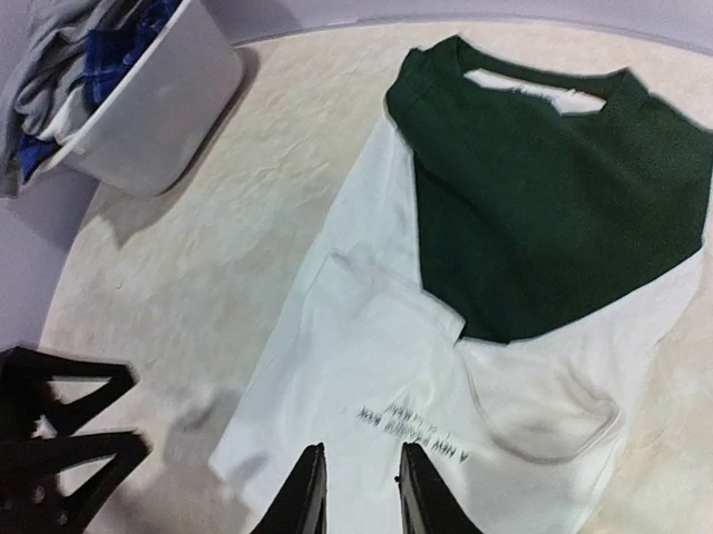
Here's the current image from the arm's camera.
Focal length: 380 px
Find the depth of point (411, 43). (Unit: inches) Roughly is fine.
Answer:
14 inches.
How far does the camera sit from point (666, 361)? (Unit: inches) Roughly is fine.
Answer:
7 inches.
How far does the camera sit from point (257, 406)? (Unit: inches) Roughly is fine.
Answer:
11 inches.
Could you work out the distance between point (666, 361) and point (411, 43)? (Unit: inches) Roughly is fine.
Answer:
14 inches.
Determine the distance from point (267, 432) to point (491, 176). (Unit: inches) Roughly is fine.
Answer:
10 inches.
